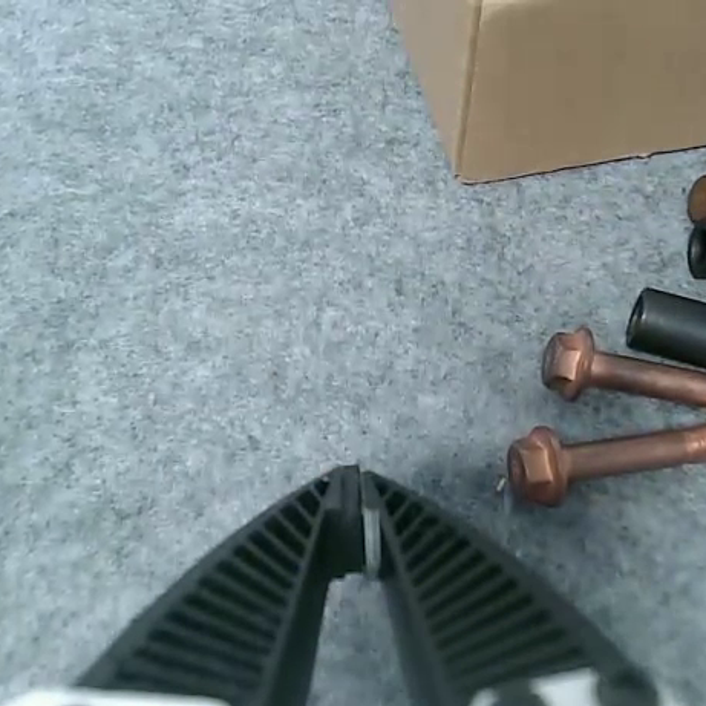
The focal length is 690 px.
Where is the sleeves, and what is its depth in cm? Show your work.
Location: (697, 330)
Edges: (689, 365), (705, 303)
Span in the image = √((705 - 689)² + (365 - 303)²) = 64 px
Real span ≈ 1.8 cm
Depth = focal length × real span / span in the image = 690 × 1.8 / 64 = 19.4 cm
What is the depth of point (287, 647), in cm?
8.9
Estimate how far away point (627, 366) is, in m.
0.188
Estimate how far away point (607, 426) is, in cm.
19.3
